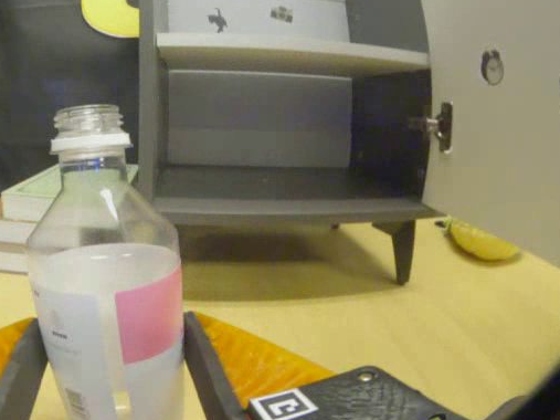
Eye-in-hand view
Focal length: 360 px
Out of the spot at pixel (33, 199) and the spot at pixel (323, 168), which is closer in?
1) the spot at pixel (323, 168)
2) the spot at pixel (33, 199)
Answer:
2) the spot at pixel (33, 199)
Out of the spot at pixel (293, 46) and the spot at pixel (70, 154), which is closer in?
1) the spot at pixel (70, 154)
2) the spot at pixel (293, 46)
Answer:
1) the spot at pixel (70, 154)
Out of the spot at pixel (169, 168) and the spot at pixel (135, 210), which is closer in?
1) the spot at pixel (169, 168)
2) the spot at pixel (135, 210)
Answer:
2) the spot at pixel (135, 210)
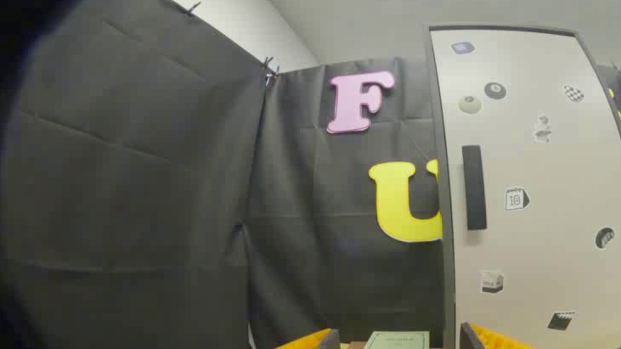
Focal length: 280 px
Out of the spot at pixel (495, 86) and the spot at pixel (355, 3), which is closer in?
1) the spot at pixel (355, 3)
2) the spot at pixel (495, 86)
Answer:
2) the spot at pixel (495, 86)
Out of the spot at pixel (447, 142) and the spot at pixel (206, 149), which is closer in?
1) the spot at pixel (447, 142)
2) the spot at pixel (206, 149)
Answer:
1) the spot at pixel (447, 142)
Out of the spot at pixel (309, 312) and the spot at pixel (250, 239), which is closer in?
1) the spot at pixel (309, 312)
2) the spot at pixel (250, 239)
Answer:
1) the spot at pixel (309, 312)
